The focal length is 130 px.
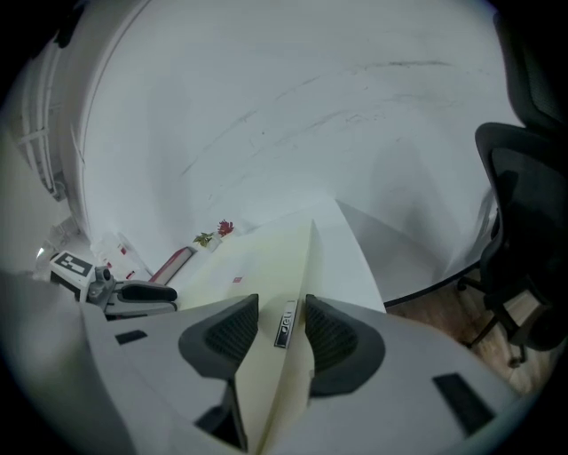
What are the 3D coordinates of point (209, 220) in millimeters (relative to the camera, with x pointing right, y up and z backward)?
(-294, 29, -488)

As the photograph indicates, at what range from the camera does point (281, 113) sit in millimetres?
277

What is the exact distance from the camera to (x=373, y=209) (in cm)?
36.5

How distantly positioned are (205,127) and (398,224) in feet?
2.248

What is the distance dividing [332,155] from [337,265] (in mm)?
278

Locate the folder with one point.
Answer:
(265, 267)

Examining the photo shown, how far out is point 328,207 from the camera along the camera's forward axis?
13.69 inches

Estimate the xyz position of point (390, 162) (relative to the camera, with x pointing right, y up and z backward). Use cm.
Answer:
(29.0, 18.0, -28.7)

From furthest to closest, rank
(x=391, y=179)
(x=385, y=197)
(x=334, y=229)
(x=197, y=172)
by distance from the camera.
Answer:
(x=197, y=172), (x=385, y=197), (x=391, y=179), (x=334, y=229)

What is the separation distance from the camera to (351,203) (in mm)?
371

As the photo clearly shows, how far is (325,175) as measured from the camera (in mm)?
344

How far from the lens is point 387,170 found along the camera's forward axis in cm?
29.9

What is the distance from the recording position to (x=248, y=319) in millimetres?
90

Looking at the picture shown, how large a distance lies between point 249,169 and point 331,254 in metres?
0.318

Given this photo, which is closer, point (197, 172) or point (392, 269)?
point (197, 172)

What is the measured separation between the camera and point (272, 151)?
33.2cm

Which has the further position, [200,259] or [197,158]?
[200,259]

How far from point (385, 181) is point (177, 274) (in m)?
0.834
